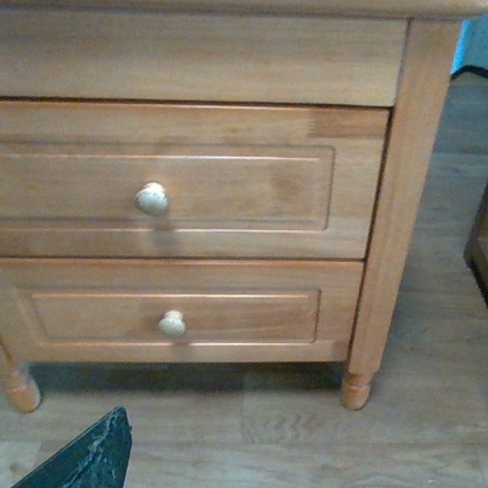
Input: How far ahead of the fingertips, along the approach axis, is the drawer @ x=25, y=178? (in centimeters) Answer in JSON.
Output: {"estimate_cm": 33.1}
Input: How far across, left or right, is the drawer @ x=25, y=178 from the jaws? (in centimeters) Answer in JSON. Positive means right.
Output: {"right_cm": -22.1}
